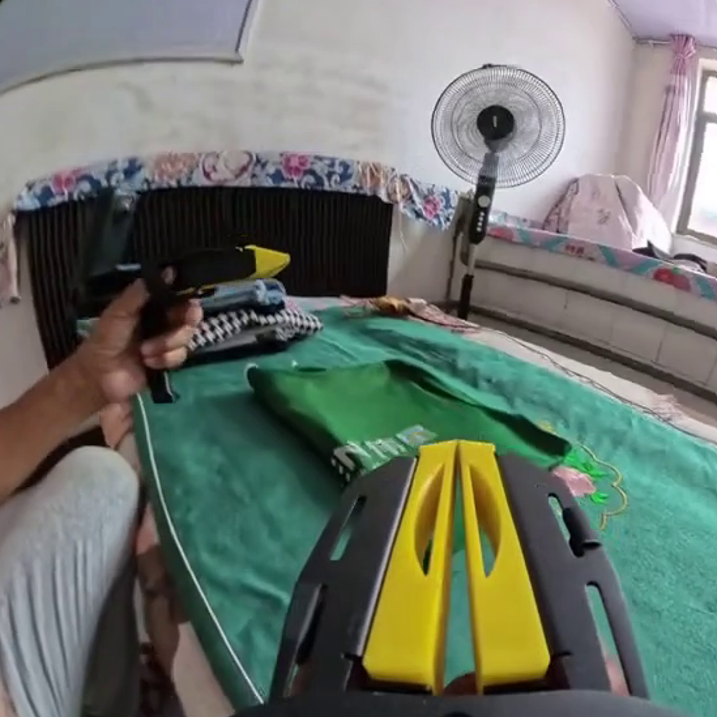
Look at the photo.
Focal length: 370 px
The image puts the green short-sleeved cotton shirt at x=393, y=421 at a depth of 20.7 in.
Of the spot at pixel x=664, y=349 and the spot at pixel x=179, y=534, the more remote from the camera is the spot at pixel x=664, y=349.
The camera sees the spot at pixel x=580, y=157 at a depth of 88.3 in.
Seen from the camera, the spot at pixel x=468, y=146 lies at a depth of 50.0 in.
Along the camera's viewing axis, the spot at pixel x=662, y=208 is 88.4 in out.
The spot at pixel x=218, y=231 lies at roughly 47.2 in from the camera.
